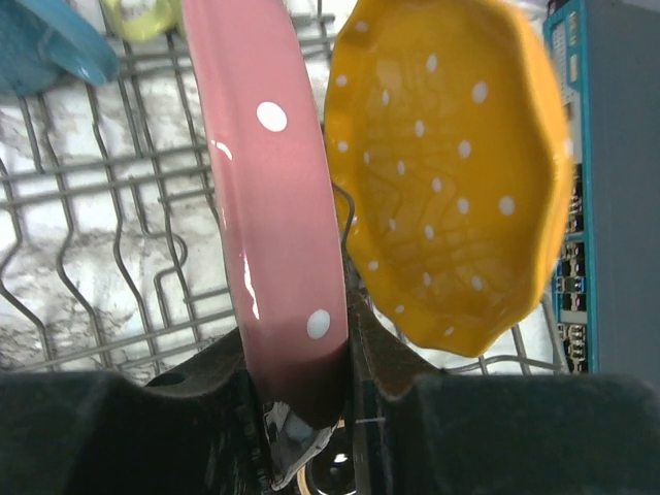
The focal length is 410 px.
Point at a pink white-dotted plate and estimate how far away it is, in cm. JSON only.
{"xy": [270, 197], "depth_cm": 8.9}
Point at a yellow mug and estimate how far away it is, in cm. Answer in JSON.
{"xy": [144, 19], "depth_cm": 25.4}
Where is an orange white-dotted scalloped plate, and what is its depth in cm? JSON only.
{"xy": [449, 175], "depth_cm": 19.8}
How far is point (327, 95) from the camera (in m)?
0.27
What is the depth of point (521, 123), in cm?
14.2
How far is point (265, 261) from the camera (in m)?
0.09
